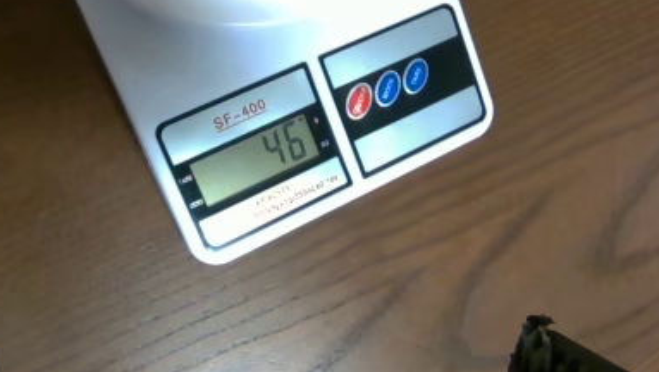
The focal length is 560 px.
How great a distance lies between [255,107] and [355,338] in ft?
0.373

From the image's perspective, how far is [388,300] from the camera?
0.263 m

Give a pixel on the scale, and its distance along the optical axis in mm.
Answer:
(269,43), 221 mm

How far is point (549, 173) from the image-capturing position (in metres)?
0.294

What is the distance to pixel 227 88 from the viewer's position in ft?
0.709

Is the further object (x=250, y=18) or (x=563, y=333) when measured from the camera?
(x=563, y=333)

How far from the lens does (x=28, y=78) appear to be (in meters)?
0.210

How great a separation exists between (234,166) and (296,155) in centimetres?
2.6

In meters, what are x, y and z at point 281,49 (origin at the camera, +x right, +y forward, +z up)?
(-0.020, 0.223, 0.055)

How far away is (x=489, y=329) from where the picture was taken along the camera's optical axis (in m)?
0.281

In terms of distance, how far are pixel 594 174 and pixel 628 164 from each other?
0.022 meters

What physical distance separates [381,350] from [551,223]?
0.354ft

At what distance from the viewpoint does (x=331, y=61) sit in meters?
0.232

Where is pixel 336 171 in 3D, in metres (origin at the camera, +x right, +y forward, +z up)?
(0.002, 0.239, 0.006)

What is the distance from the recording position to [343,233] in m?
0.256

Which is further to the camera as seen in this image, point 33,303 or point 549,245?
point 549,245

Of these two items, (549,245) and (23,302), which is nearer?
(23,302)

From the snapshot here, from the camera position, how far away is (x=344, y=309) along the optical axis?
25.6 cm
